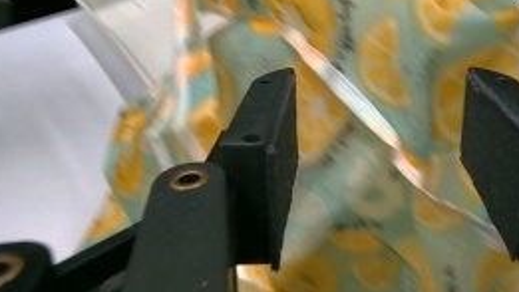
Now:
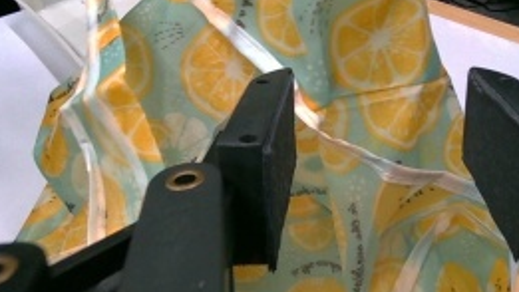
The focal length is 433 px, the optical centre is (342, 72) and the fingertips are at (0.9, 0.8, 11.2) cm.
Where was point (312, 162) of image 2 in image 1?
[400, 213]
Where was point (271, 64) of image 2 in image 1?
[369, 111]
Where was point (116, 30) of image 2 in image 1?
[207, 60]
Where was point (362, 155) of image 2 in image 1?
[468, 220]
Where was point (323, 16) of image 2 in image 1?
[431, 71]
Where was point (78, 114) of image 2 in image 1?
[166, 143]
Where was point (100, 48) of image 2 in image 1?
[191, 77]
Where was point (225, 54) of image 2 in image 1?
[309, 91]
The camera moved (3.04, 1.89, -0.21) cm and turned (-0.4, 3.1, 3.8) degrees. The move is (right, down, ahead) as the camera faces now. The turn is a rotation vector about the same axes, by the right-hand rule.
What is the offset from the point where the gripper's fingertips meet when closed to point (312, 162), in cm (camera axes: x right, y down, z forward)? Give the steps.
Match in image 1: (400, 213)
Lens distortion: small
Corrected for the turn = (400, 213) rotated by (0.4, -3.1, -3.8) degrees = (385, 205)
Shift in x = 385 - 312 = 73 px
Pixels from centre = 385 - 342 = 43 px
Depth = (focal length * move right - pixels from centre * move ahead) / shift = (433 * 3.04 - 43 * (-0.21)) / 73 = (1316.32 - (-9.03)) / 73 = 1325.35 / 73 = 18.2 cm
Right of the camera = (x - centre x) * depth / focal length = (312 - 342) * 18.2 / 433 = -1.3 cm
Down from the camera = (y - centre y) * depth / focal length = (162 - 72) * 18.2 / 433 = 3.8 cm
Offset = (right, down, depth) - fingertips = (-1.3, 3.8, 18.2) - (0.9, 0.8, 11.2) = (-2.2, 3.0, 7.0) cm
If I closed now, would that point be between the fingertips? no
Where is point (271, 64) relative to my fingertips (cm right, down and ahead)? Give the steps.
Match in image 1: (369, 111)
Lens distortion: small
Corrected for the turn = (369, 111) rotated by (0.4, -3.1, -3.8) degrees = (348, 107)
Shift in x = 348 - 271 = 77 px
Pixels from centre = 348 - 342 = 6 px
Depth = (focal length * move right - pixels from centre * move ahead) / shift = (433 * 3.04 - 6 * (-0.21)) / 77 = (1316.32 - (-1.26)) / 77 = 1317.58 / 77 = 17.1 cm
Right of the camera = (x - centre x) * depth / focal length = (271 - 342) * 17.1 / 433 = -2.8 cm
Down from the camera = (y - centre y) * depth / focal length = (64 - 72) * 17.1 / 433 = -0.3 cm
Offset = (right, down, depth) - fingertips = (-2.8, -0.3, 17.1) - (0.9, 0.8, 11.2) = (-3.7, -1.1, 5.9) cm
If I closed now, would that point be between the fingertips? no
